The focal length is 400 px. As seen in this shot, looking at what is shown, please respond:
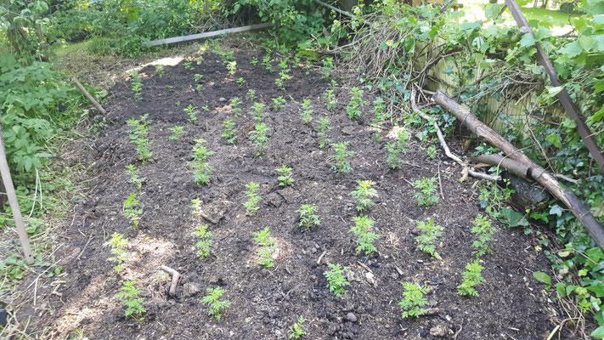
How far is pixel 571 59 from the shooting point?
286 cm

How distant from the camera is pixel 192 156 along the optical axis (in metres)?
3.99

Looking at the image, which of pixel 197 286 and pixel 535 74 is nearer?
pixel 197 286

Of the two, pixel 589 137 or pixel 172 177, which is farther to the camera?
pixel 172 177

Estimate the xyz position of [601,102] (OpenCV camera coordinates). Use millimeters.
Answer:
(2180, -492, 2887)

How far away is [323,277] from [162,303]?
3.51ft

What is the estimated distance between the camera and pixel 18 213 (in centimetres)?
284

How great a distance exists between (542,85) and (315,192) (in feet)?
7.12

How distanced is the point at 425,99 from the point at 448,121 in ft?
2.48

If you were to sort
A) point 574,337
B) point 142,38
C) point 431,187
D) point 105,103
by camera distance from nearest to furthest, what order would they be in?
point 574,337 < point 431,187 < point 105,103 < point 142,38

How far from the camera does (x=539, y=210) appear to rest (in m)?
3.24

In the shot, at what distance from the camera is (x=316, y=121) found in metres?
4.89

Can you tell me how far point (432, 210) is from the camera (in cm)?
341

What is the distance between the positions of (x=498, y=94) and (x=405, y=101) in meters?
1.32

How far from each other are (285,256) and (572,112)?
2444mm

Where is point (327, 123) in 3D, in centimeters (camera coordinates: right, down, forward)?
(30, -55, 473)

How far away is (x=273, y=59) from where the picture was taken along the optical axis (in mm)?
6762

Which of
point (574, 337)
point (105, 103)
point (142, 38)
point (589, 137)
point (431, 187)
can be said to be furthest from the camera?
point (142, 38)

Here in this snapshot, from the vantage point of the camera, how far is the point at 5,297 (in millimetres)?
2721

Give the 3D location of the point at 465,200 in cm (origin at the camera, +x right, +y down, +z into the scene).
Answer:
(145, 27, 352)

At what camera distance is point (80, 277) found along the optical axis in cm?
282

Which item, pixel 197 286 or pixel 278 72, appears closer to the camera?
pixel 197 286

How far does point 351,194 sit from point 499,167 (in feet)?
4.55
